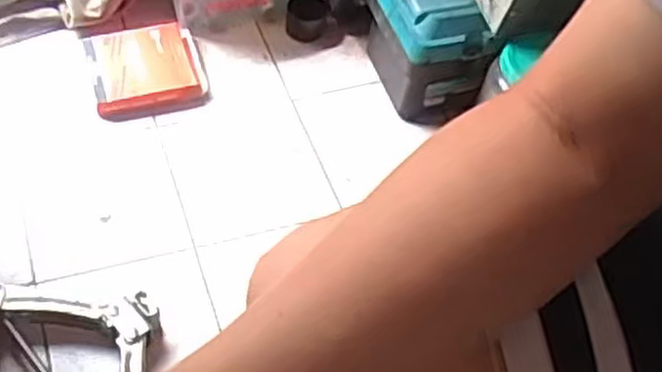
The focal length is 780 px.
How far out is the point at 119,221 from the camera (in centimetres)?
93.9

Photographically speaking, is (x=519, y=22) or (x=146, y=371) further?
(x=519, y=22)

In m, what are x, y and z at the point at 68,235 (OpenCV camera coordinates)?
(-0.320, 0.062, 0.912)

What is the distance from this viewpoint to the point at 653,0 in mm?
287

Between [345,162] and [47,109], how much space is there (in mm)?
406

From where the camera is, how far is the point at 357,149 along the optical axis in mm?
1072

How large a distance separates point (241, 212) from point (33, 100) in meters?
0.323

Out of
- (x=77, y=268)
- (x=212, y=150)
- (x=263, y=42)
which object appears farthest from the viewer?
(x=263, y=42)

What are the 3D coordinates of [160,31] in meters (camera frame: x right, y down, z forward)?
(-0.244, -0.222, 1.084)

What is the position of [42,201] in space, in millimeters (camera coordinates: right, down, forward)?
(-360, 21, 928)

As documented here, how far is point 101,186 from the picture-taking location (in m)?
0.957

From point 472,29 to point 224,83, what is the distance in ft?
1.082

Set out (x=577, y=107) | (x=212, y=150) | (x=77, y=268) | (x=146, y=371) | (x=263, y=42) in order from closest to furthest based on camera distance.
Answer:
1. (x=577, y=107)
2. (x=146, y=371)
3. (x=77, y=268)
4. (x=212, y=150)
5. (x=263, y=42)

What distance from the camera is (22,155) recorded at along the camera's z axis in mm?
954

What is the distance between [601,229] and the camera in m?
0.360

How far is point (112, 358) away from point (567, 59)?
0.640 metres

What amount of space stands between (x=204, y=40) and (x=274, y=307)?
0.832m

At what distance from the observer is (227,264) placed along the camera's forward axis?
940 millimetres

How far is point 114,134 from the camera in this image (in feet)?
3.281

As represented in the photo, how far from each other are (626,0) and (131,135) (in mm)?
795

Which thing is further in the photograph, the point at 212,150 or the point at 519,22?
the point at 212,150

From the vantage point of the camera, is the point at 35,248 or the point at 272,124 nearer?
the point at 35,248

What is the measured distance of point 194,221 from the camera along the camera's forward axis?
0.966 m
